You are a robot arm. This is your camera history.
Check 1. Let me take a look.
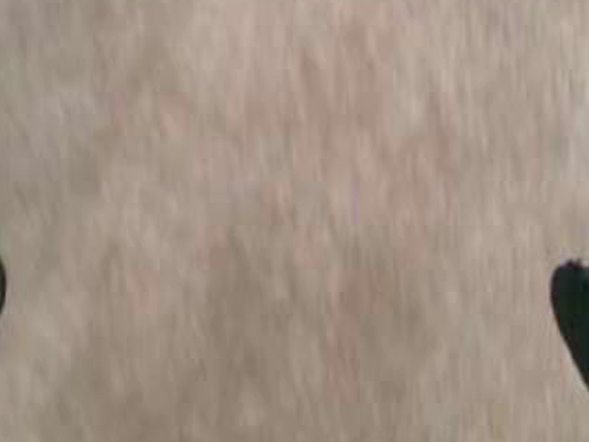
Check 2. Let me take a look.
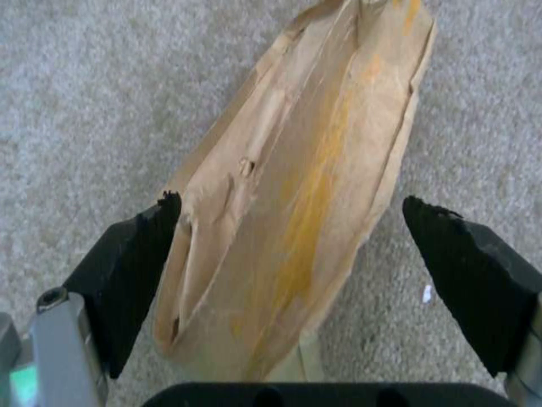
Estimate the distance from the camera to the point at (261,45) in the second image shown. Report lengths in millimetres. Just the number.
170
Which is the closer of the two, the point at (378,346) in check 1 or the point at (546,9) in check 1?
point at (378,346) in check 1
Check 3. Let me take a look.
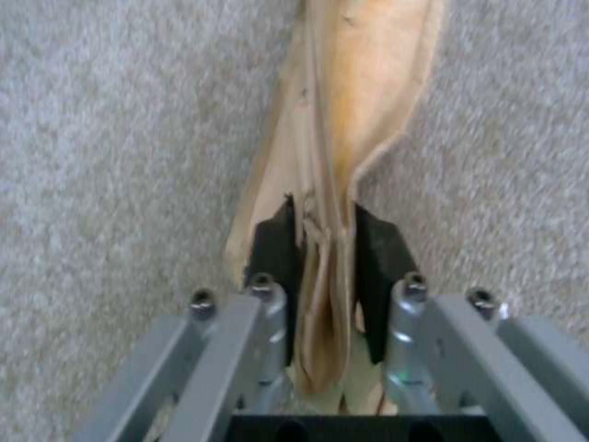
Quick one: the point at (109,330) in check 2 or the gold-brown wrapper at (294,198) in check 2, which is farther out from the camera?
gold-brown wrapper at (294,198) in check 2
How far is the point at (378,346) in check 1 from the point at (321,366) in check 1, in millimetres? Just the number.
29
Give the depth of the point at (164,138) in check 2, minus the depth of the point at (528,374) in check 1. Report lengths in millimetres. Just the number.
-180
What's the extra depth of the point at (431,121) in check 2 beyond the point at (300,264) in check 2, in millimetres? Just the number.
60
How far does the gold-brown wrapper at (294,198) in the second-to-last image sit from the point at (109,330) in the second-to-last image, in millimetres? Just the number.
69
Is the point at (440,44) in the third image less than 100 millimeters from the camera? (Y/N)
N
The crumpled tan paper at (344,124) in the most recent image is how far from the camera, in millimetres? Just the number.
133
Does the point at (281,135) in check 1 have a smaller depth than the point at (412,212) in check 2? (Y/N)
N
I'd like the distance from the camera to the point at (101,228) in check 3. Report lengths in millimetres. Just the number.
144
